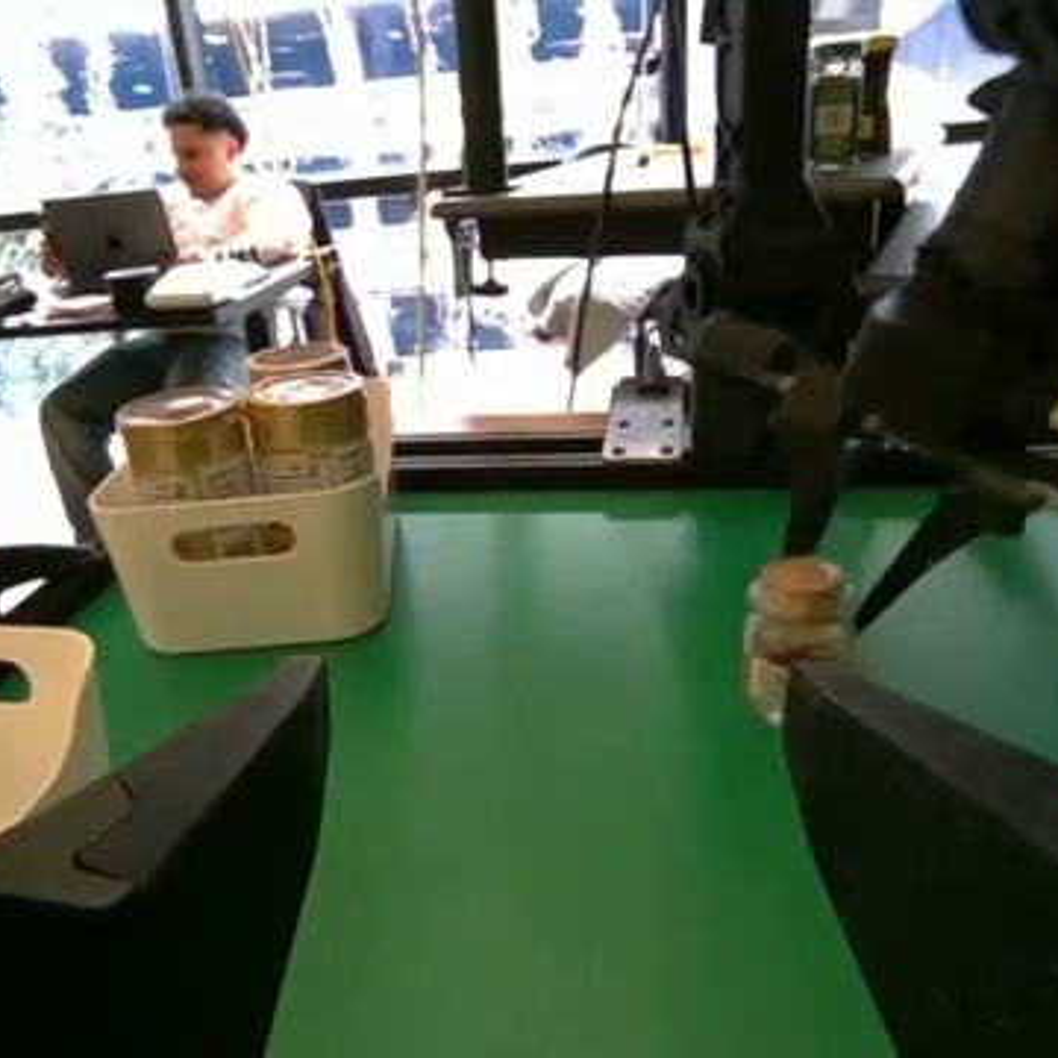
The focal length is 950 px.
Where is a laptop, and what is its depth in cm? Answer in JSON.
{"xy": [101, 239], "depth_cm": 216.8}
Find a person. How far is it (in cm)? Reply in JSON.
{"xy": [204, 180], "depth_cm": 254.3}
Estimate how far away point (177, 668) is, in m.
0.459
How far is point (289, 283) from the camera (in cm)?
226.7
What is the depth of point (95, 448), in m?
2.411
